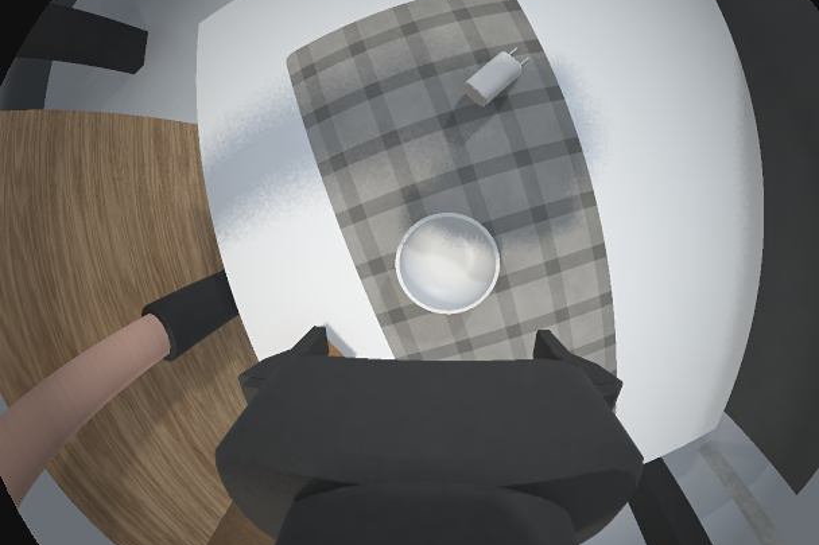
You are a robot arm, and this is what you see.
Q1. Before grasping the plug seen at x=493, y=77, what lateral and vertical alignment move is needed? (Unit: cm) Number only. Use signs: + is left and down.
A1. (-5, -16)

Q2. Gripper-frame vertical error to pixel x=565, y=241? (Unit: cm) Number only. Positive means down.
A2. -3

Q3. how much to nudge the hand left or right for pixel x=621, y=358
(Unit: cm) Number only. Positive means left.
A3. -21

